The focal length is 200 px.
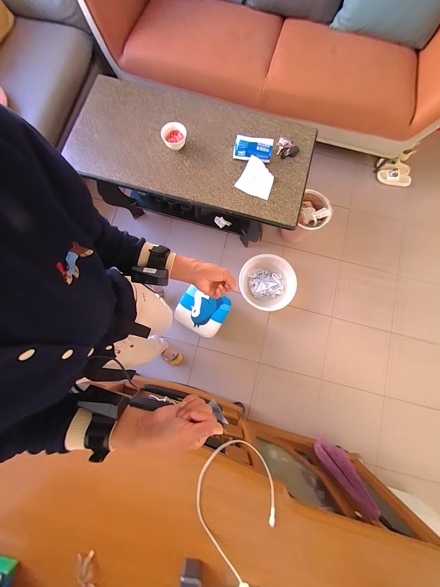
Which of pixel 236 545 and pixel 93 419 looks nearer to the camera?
pixel 93 419

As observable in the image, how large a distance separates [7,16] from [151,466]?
2250 mm

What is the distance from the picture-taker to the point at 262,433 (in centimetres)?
107.7

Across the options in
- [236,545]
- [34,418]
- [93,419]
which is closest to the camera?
[34,418]

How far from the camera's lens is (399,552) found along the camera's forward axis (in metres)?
0.568

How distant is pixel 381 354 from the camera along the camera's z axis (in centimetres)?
128.4

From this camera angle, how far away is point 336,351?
4.192 feet

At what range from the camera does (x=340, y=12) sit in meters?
1.228

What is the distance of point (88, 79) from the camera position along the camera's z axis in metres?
1.214

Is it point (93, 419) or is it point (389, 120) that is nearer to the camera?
point (93, 419)

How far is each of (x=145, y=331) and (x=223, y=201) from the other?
2.286 ft

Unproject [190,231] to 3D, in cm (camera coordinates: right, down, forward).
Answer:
(-21.2, -43.6, 144.0)

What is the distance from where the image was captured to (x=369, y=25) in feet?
4.077

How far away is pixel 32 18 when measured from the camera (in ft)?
3.628

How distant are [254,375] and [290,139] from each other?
4.234 feet

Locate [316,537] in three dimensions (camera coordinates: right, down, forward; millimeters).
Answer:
(276, 699, 583)

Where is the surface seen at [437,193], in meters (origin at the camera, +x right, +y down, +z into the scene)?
(1.510, -0.697, 1.411)

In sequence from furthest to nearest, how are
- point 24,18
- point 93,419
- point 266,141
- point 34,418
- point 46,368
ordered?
1. point 24,18
2. point 266,141
3. point 93,419
4. point 34,418
5. point 46,368

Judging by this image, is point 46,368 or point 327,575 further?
point 327,575

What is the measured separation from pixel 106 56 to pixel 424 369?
103.56 inches

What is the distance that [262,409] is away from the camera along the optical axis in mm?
1204

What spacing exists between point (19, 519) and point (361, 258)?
6.492 feet

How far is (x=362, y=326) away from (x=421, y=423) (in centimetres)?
63.1
